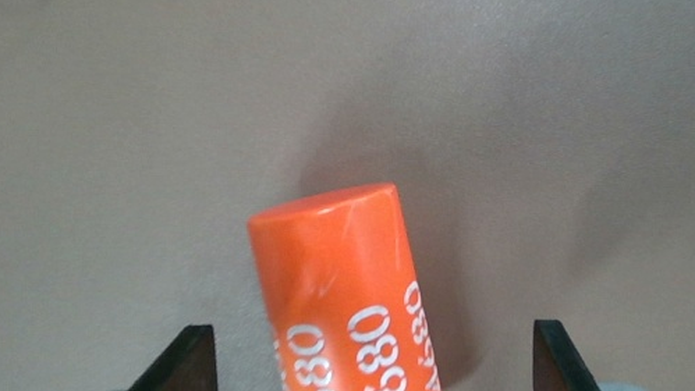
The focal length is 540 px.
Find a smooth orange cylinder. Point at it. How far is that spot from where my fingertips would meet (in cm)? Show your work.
Where the fingertips would meet: at (377, 335), depth: about 16.4 cm
Smooth orange cylinder: at (333, 260), depth: about 14.4 cm
Forward = object depth - fingertip depth = 14.4 - 16.4 = -2.0 cm
Right of the fingertips: about -1.0 cm
Down from the fingertips: about -2.8 cm
Straight-line distance = sqrt(forward^2 + right^2 + down^2) = sqrt((-2.0)^2 + (-1.0)^2 + (-2.8)^2) = 3.6 cm
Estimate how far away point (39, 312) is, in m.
0.192
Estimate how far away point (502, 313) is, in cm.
18.3
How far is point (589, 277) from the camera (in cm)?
18.1
